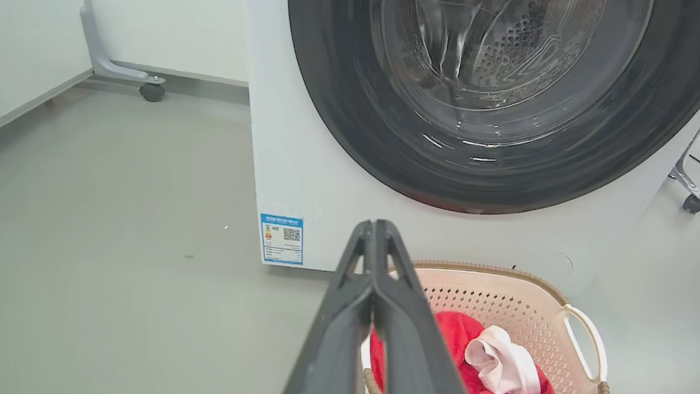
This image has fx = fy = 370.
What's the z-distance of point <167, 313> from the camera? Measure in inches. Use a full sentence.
Point <167, 313> sits 23.3 in from the camera.
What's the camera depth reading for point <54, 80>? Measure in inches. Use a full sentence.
The distance from the camera to point <54, 80> is 40.6 in.
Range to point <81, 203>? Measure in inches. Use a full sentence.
The camera's distance to point <81, 203> comes out to 30.3 in.
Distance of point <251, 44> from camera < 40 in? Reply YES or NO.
YES
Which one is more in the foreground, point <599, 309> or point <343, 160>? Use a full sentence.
Of the two, point <599, 309> and point <343, 160>, the one nearest the camera is point <343, 160>.
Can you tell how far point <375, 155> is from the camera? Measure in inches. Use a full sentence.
From the viewpoint of this photo, point <375, 155> is 19.4 in away.
